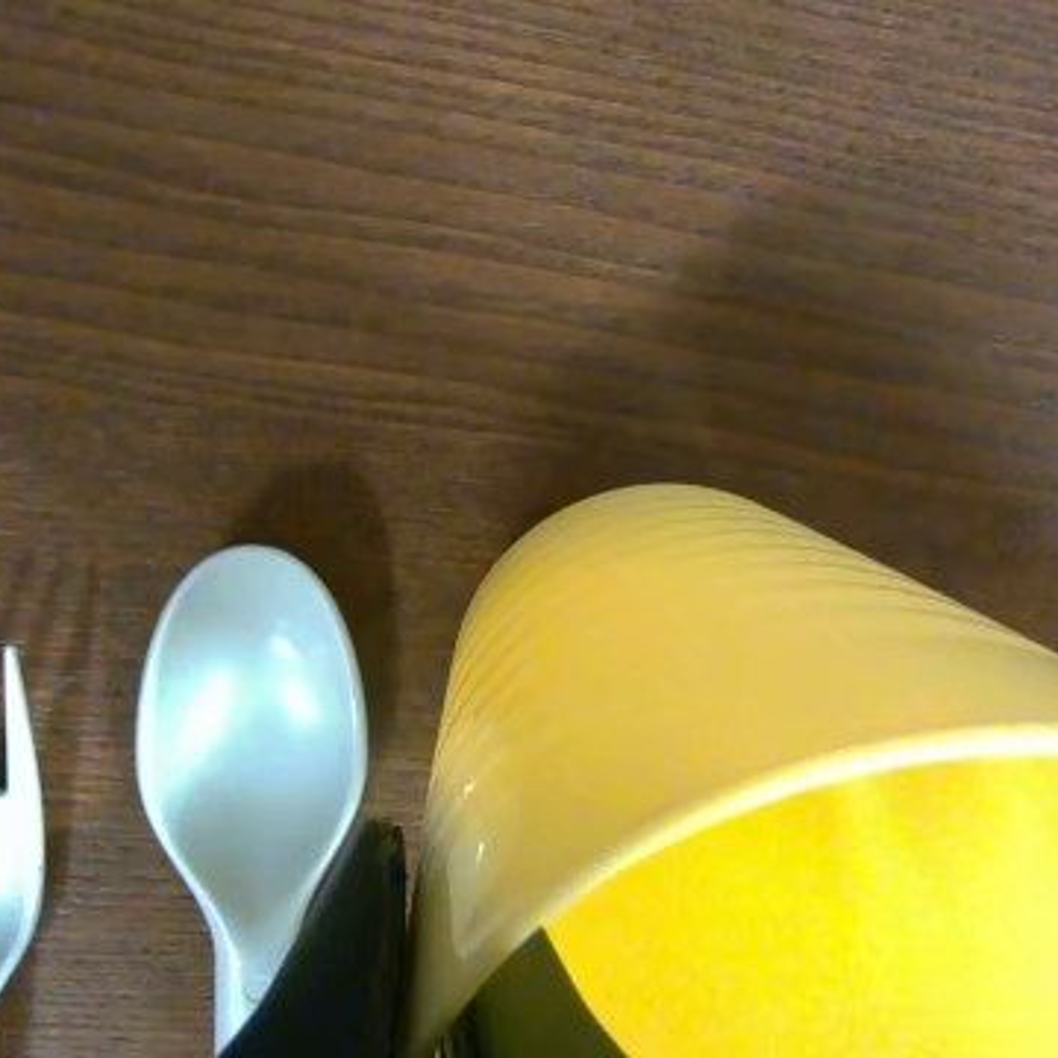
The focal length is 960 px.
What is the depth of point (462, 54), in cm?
14.8
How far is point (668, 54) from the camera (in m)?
0.15
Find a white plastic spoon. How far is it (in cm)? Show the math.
Location: (248, 709)
Edges: (142, 797), (360, 797)
Span in the image = 360 - 142 = 218 px
True span ≈ 3.1 cm
Depth = focal length * true span / span in the image = 960 * 3.1 / 218 = 13.7 cm
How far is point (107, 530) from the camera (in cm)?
14.4
